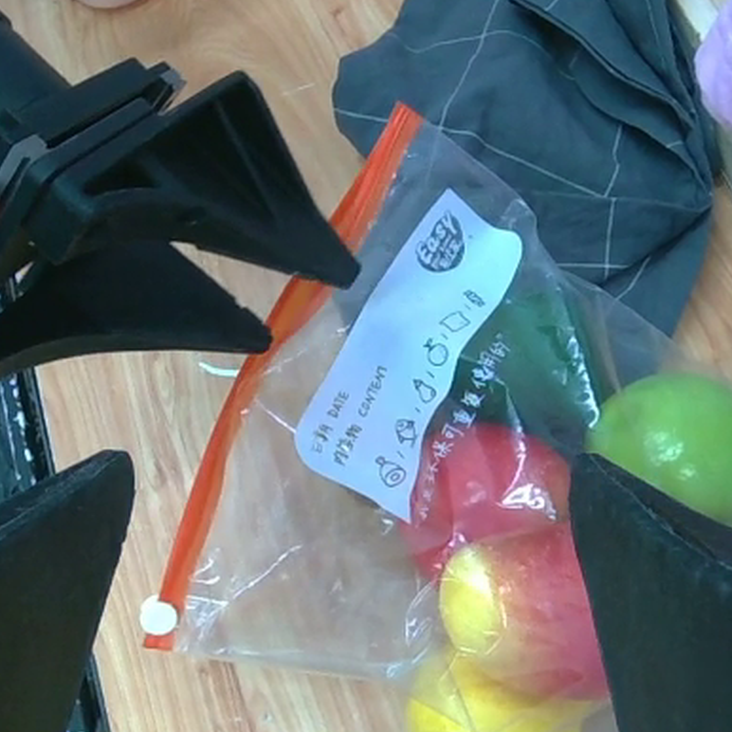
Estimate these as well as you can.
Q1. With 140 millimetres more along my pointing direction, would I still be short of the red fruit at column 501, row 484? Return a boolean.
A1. False

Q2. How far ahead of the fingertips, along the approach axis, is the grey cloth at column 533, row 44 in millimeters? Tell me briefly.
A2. About 332 millimetres along the axis.

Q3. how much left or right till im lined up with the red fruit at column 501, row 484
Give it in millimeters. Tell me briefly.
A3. Just about 54 millimetres to the right.

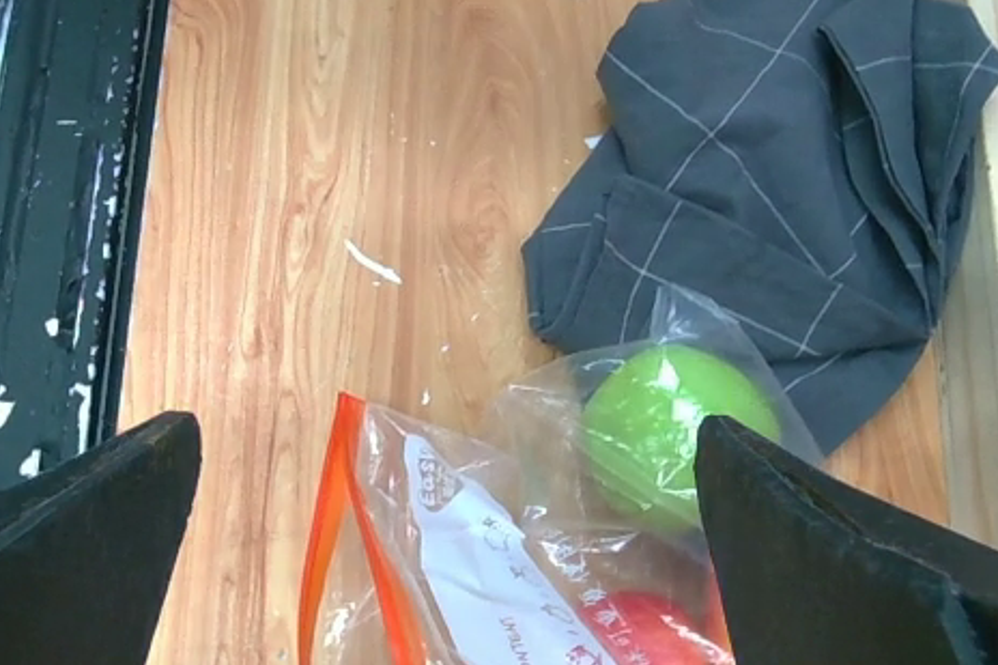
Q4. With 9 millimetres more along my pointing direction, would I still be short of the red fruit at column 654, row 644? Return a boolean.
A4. True

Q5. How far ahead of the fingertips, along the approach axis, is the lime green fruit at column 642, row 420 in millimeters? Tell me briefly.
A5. About 102 millimetres along the axis.

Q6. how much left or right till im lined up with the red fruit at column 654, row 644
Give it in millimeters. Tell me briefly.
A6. Just about 67 millimetres to the right.

